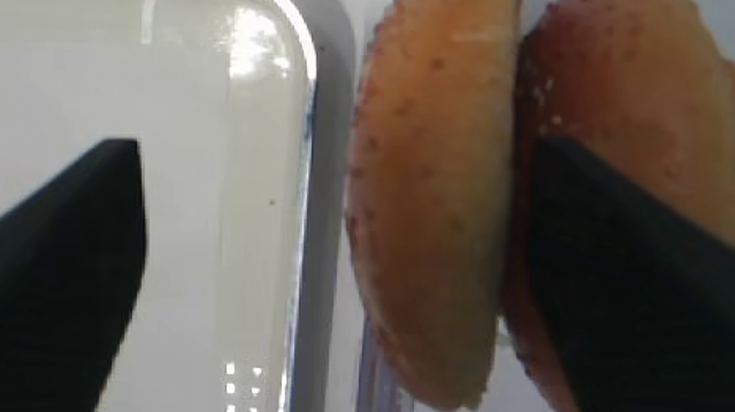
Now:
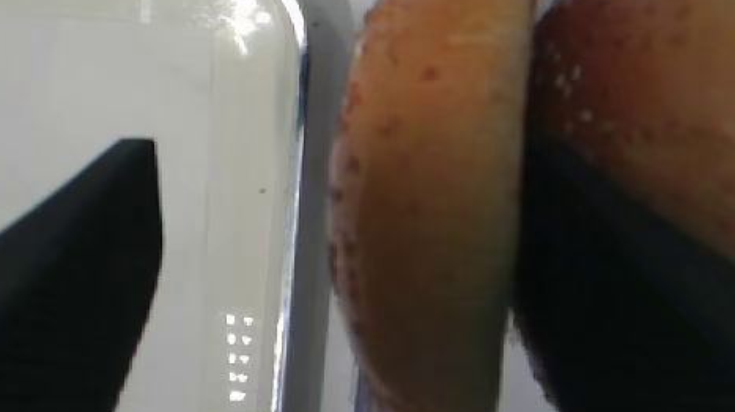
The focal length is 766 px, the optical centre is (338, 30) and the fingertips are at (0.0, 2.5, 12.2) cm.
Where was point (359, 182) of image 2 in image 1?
[377, 157]
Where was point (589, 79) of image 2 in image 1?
[559, 89]
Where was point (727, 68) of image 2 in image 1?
[670, 76]
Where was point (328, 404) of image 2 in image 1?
[330, 409]
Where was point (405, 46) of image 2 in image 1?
[415, 44]
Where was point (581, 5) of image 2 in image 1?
[554, 27]
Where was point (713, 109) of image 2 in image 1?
[658, 110]
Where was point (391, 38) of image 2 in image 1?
[402, 39]
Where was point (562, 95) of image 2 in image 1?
[538, 103]
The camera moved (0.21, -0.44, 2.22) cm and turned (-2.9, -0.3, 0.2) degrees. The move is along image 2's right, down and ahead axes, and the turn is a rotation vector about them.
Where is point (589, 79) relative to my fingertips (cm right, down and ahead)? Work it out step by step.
In image 1: (559, 89)
Lens distortion: small
With the camera's turn undone = (559, 89) rotated by (2.9, 0.3, -0.2) degrees = (563, 49)
Disparity in y = 49 - 79 = -30 px
Pixels from centre = 49 - 30 = 19 px
Depth = (focal length * move down - pixels from centre * move ahead) / disparity = (766 * (-0.44) - 19 * 2.22) / (-30) = (-337.04 - 42.18) / (-30) = -379.22 / (-30) = 12.6 cm
Right of the camera = (x - centre x) * depth / focal length = (589 - 338) * 12.6 / 766 = 4.1 cm
Down from the camera = (y - centre y) * depth / focal length = (79 - 30) * 12.6 / 766 = 0.8 cm
Offset = (right, down, depth) - fingertips = (4.1, 0.8, 12.6) - (0.0, 2.5, 12.2) = (4.1, -1.7, 0.4) cm
Between the fingers? maybe
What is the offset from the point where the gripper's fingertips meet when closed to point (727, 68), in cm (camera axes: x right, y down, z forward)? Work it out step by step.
In image 1: (670, 76)
Lens distortion: small
With the camera's turn undone = (670, 76) rotated by (2.9, 0.3, -0.2) degrees = (674, 36)
Disparity in x = 674 - 727 = -53 px
Pixels from centre = 674 - 338 = 336 px
Depth = (focal length * move right - pixels from centre * move ahead) / disparity = (766 * 0.21 - 336 * 2.22) / (-53) = (160.86 - 745.92) / (-53) = -585.06 / (-53) = 11.0 cm
Right of the camera = (x - centre x) * depth / focal length = (727 - 338) * 11.0 / 766 = 5.6 cm
Down from the camera = (y - centre y) * depth / focal length = (68 - 30) * 11.0 / 766 = 0.5 cm
Offset = (right, down, depth) - fingertips = (5.6, 0.5, 11.0) - (0.0, 2.5, 12.2) = (5.6, -2.0, -1.2) cm
Between the fingers? no
